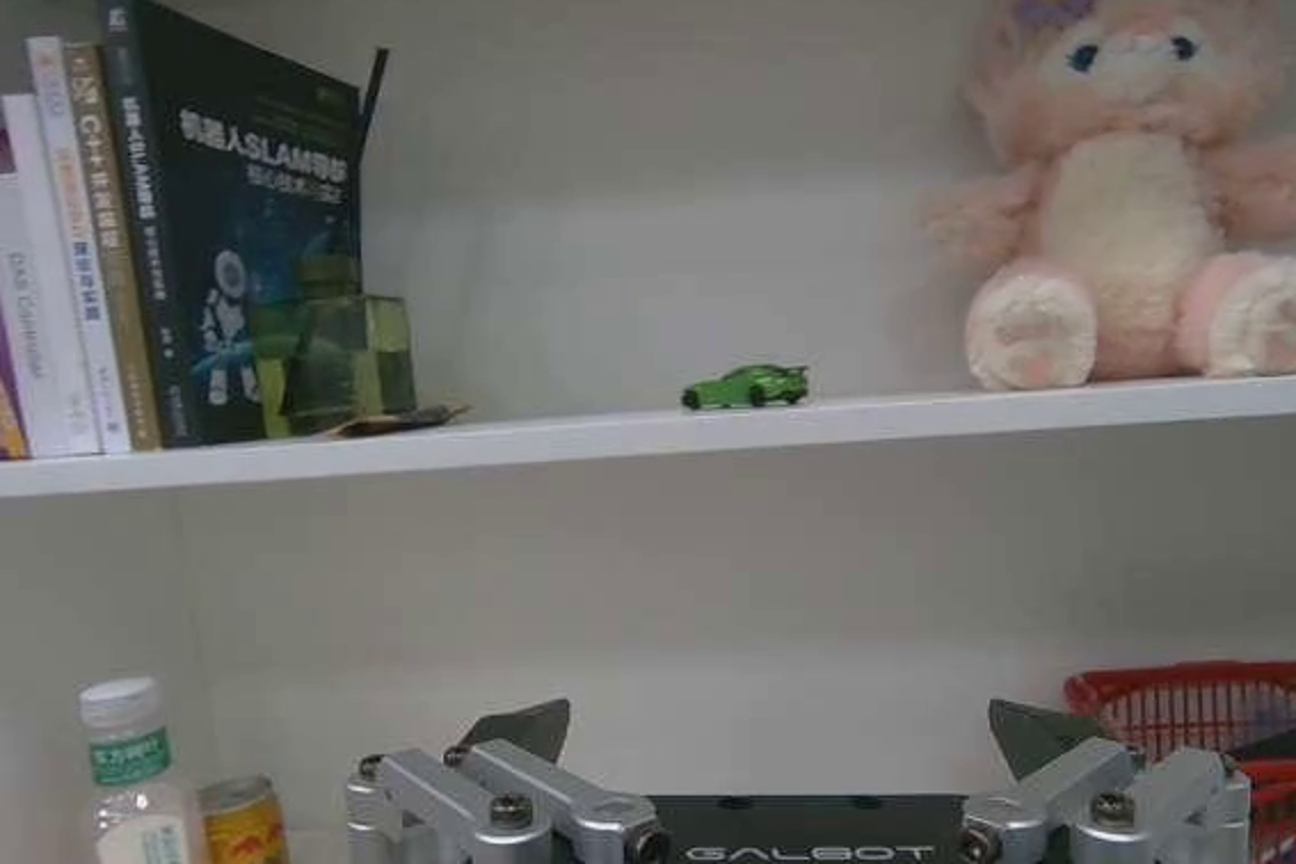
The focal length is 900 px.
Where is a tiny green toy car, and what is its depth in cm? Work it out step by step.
Pixel: (744, 385)
Endpoints: (683, 390), (809, 382)
Size in the image = √((809 − 683)² + (390 − 382)²) = 126 px
True size ≈ 7.8 cm
Distance from the camera = focal length × true size ÷ size in the image = 900 × 7.8 ÷ 126 = 55.7 cm
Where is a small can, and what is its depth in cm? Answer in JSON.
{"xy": [243, 846], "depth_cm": 63.1}
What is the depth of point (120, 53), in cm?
50.7
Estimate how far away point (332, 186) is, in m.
0.662
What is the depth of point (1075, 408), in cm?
45.0
